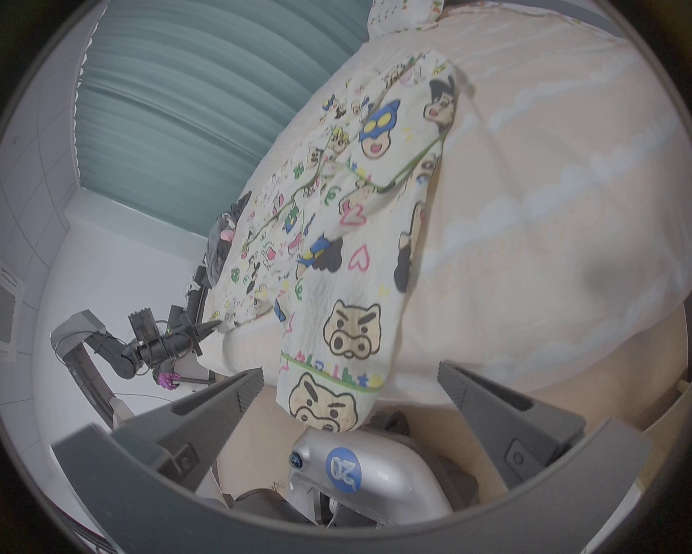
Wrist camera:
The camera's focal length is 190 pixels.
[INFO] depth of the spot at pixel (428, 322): 102 millimeters.
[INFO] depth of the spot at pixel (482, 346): 81 millimeters.
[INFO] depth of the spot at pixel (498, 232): 82 millimeters.
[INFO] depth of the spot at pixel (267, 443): 894 millimeters.
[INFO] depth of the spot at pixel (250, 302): 320 millimeters.
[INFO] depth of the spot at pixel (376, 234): 141 millimeters.
